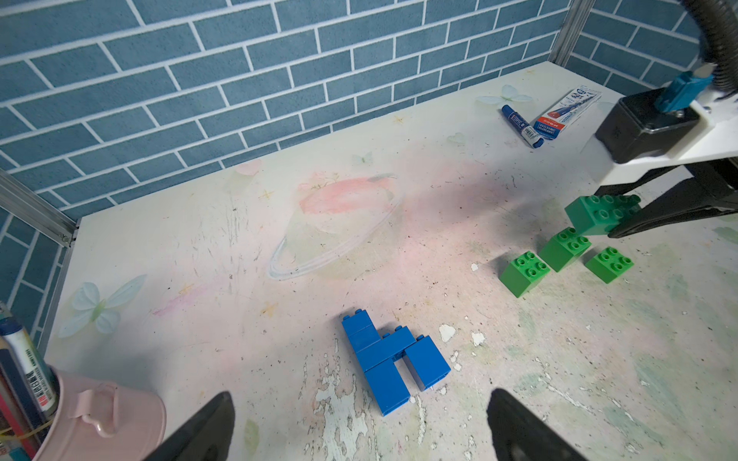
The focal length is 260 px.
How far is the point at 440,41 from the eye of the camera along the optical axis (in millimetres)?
537

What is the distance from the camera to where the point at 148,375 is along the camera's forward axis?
0.31 metres

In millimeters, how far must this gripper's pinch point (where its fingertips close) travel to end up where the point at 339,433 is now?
213

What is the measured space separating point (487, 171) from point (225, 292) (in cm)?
45.9

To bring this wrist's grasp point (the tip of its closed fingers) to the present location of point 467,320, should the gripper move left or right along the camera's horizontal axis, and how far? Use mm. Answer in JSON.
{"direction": "right", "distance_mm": 130}

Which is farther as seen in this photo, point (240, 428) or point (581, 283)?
point (581, 283)

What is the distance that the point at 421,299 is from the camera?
1.097 ft

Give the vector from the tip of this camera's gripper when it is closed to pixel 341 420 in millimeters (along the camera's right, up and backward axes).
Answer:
(-20, -119, -175)

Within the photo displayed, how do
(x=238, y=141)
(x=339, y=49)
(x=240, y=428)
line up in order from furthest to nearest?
1. (x=238, y=141)
2. (x=339, y=49)
3. (x=240, y=428)

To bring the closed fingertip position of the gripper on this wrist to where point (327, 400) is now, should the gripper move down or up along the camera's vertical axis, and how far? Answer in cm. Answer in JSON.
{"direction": "down", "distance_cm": 10.6}

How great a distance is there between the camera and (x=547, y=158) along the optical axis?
18.13 inches

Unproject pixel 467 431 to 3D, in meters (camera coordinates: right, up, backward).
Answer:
(0.105, -0.171, -0.256)

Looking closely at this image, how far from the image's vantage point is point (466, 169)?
460mm

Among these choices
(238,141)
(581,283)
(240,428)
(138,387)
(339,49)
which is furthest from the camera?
(238,141)

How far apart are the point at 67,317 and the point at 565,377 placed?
0.64m

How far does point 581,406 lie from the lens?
0.26 meters

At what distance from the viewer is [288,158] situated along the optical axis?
0.52 m

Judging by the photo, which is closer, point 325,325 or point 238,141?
point 325,325

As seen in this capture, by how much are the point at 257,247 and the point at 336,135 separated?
11.23 inches

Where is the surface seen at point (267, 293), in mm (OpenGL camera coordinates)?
(-129, -61, -359)

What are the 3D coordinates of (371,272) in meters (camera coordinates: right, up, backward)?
(0.015, -0.035, -0.362)

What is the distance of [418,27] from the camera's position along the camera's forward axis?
19.76 inches

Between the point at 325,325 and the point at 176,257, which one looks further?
the point at 176,257

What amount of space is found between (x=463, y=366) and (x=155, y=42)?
58.7cm

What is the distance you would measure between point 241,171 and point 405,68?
0.39m

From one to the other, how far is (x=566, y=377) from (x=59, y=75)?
0.74m

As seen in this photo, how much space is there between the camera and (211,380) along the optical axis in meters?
0.30
